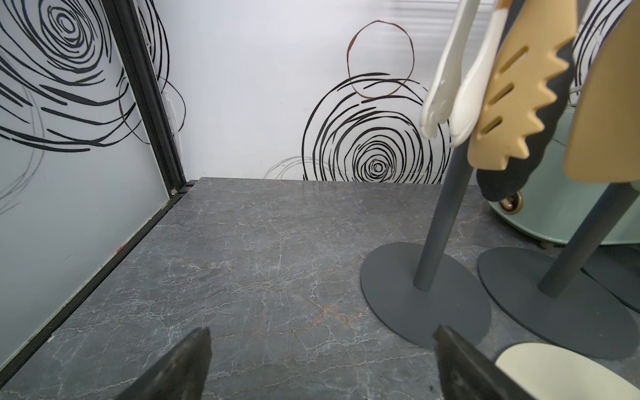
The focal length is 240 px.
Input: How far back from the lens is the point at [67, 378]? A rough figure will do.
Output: 19 cm.
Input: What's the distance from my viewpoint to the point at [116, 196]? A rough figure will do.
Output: 38 cm.
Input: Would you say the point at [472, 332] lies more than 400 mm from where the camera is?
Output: No.
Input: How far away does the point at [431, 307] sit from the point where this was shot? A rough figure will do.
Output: 25 cm.
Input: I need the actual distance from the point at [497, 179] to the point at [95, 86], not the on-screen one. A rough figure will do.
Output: 50 cm.
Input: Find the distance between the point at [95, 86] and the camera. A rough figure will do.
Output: 35 cm.
